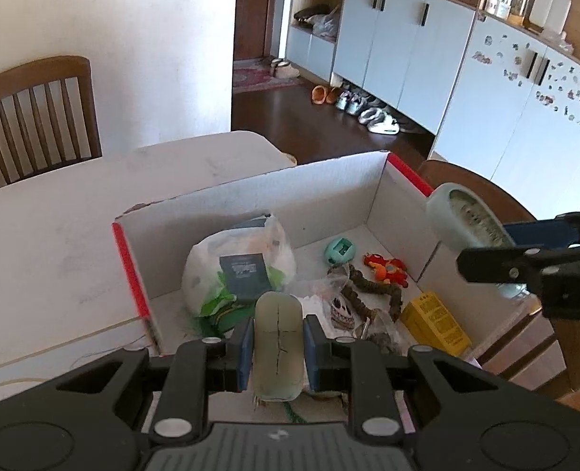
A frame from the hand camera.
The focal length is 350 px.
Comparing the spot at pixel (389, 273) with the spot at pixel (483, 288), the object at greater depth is the spot at pixel (389, 273).
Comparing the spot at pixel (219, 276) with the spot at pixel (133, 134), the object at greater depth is the spot at pixel (133, 134).
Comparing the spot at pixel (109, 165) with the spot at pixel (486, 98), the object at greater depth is the spot at pixel (486, 98).
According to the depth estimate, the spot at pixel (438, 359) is 0.086 metres from the camera.
